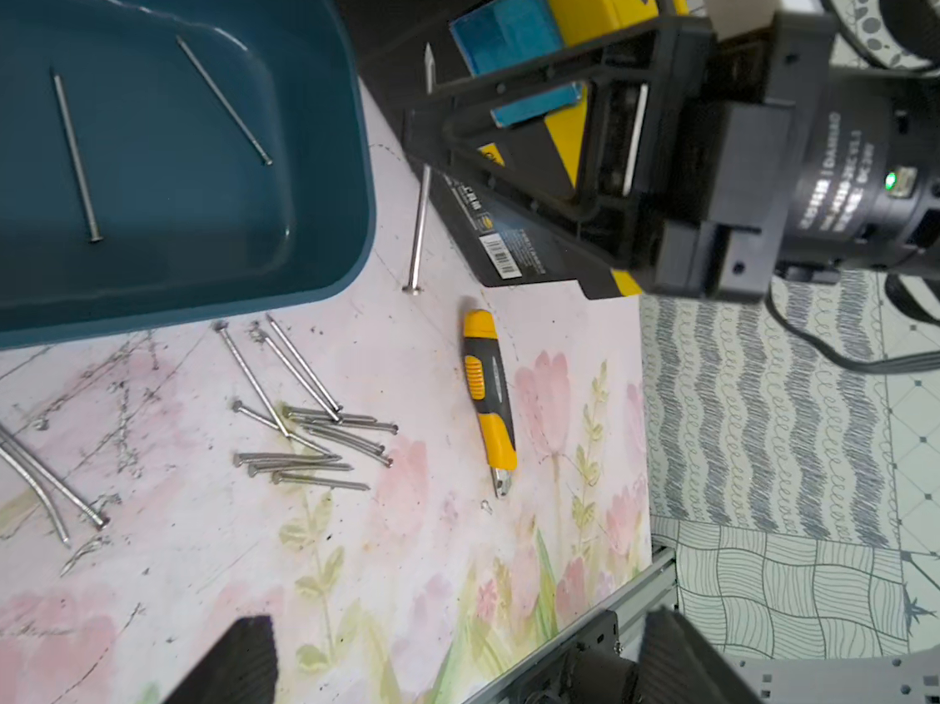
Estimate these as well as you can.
- Are you pointing at the yellow-and-black utility knife at (482, 354) closely enough that the miss is under 2 inches? Yes or no?
= No.
- How far ahead of the fingertips is the yellow-and-black utility knife at (482, 354), measured along the gripper's pointing direction? Report lengths in inches. Round it. Number only.
= 13
